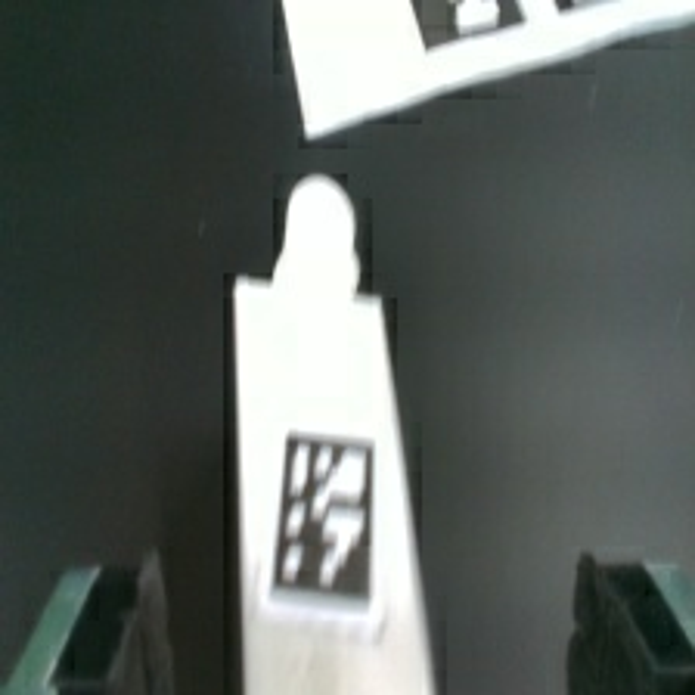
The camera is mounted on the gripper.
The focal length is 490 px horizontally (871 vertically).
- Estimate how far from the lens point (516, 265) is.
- about 16.7 cm
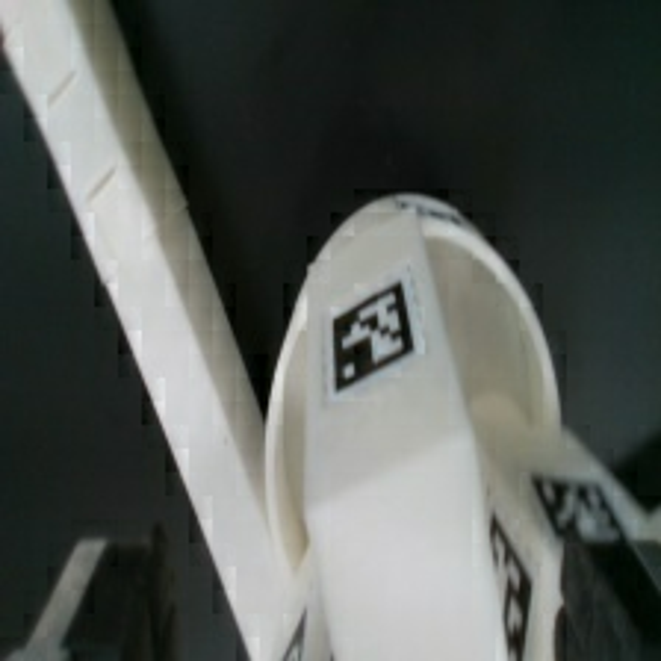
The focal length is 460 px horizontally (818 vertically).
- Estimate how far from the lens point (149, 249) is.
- about 15.2 cm
